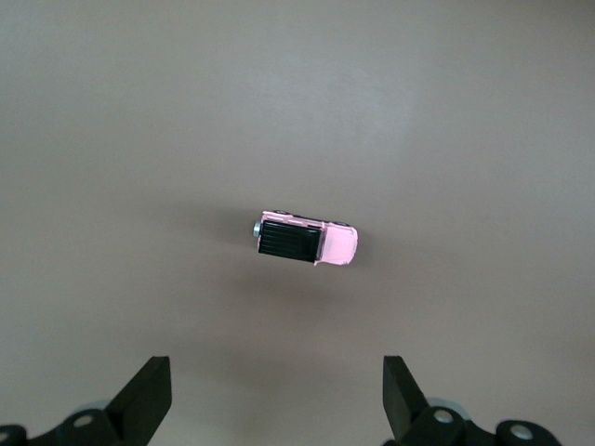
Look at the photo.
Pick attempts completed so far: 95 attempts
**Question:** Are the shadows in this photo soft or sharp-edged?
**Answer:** Soft and blurry.

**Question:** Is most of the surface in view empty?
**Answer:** Yes, most of it is empty.

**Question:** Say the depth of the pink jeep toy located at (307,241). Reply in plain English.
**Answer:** The camera is 438 mm from the pink jeep toy located at (307,241).

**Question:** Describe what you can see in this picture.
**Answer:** A small pink toy car with a black roof sits on a plain greyish surface, with two black gripper fingers at the bottom edge.

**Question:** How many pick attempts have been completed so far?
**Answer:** 95 attempts

